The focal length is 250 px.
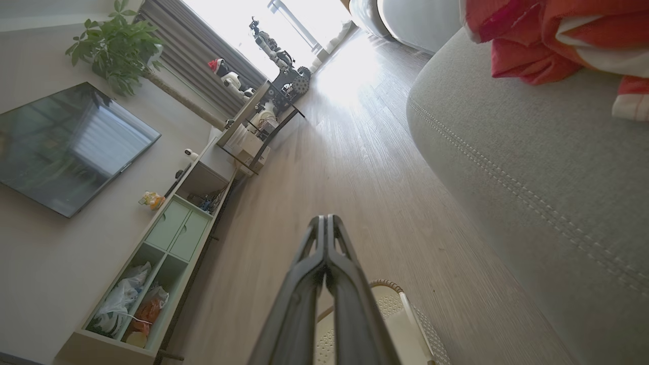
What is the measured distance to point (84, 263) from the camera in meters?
1.502

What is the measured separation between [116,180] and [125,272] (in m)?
0.880

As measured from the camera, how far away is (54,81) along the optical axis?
209.5cm

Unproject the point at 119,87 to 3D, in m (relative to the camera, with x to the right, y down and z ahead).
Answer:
(-2.083, -0.971, 2.530)

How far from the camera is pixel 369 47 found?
2.161m

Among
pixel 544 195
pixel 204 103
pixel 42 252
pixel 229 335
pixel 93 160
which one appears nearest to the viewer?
pixel 544 195

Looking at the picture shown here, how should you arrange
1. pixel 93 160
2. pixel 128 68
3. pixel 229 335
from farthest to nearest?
pixel 128 68
pixel 93 160
pixel 229 335

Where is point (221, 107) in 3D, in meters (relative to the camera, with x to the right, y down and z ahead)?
(-1.471, -1.079, 3.622)

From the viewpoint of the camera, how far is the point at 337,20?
3.354 meters

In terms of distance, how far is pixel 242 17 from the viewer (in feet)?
10.933

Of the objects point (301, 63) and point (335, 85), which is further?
point (301, 63)

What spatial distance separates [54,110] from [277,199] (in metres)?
1.927

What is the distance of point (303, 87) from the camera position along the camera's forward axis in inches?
124.55

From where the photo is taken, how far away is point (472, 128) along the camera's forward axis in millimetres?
265

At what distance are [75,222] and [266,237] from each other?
1308 millimetres

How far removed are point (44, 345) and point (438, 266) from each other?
1.879 meters

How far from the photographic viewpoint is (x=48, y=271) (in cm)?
136.1

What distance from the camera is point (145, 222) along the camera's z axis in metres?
1.912

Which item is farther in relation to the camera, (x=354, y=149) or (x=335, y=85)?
(x=335, y=85)

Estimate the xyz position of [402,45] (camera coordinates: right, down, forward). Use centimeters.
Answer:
(50.2, -87.1, 159.4)

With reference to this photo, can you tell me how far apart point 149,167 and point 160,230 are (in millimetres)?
902

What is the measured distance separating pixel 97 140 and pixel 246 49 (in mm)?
2238
